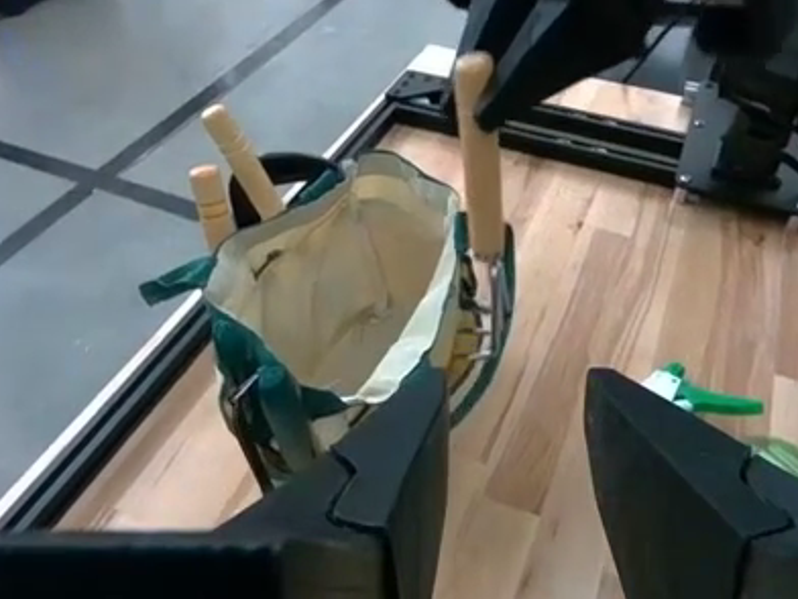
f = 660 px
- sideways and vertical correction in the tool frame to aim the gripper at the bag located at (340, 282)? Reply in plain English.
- The sideways and vertical offset from the gripper's axis to the bag located at (340, 282) is 99 mm left and 99 mm down.
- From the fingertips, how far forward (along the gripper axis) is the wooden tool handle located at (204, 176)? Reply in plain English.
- The wooden tool handle located at (204, 176) is 274 mm ahead.
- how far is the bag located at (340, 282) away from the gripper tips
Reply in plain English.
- 383 mm in a straight line.
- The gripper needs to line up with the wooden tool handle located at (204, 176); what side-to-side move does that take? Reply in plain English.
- It comes to 156 mm left.
